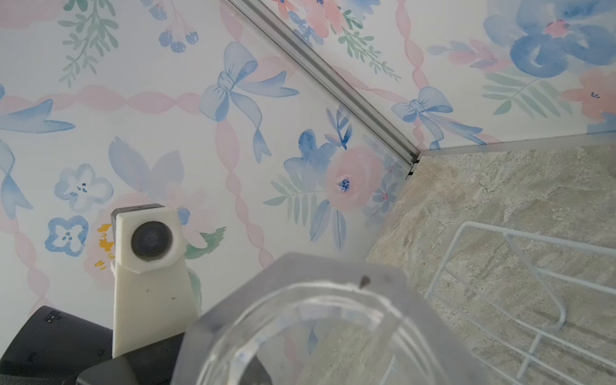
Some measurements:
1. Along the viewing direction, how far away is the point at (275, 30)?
25.1in
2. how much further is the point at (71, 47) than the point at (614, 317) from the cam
10.3in
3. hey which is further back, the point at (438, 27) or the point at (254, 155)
The point at (254, 155)
